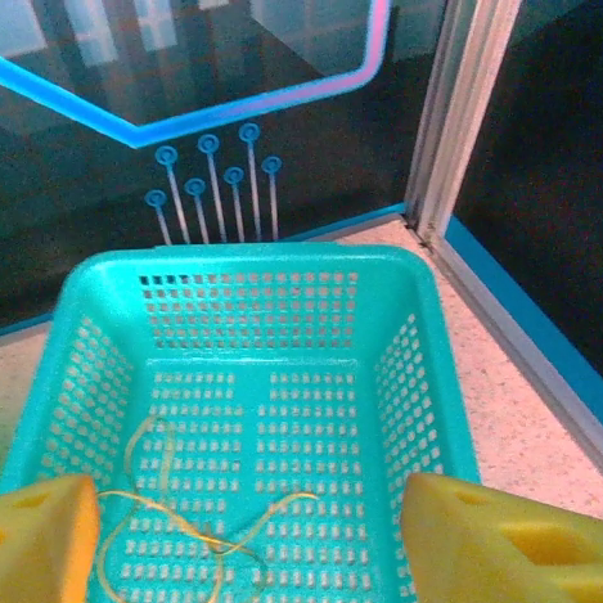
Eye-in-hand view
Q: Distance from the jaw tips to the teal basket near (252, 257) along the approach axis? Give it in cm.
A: about 28.1cm
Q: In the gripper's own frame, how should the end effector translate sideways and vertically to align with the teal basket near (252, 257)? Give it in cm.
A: right 0.6cm; down 5.4cm
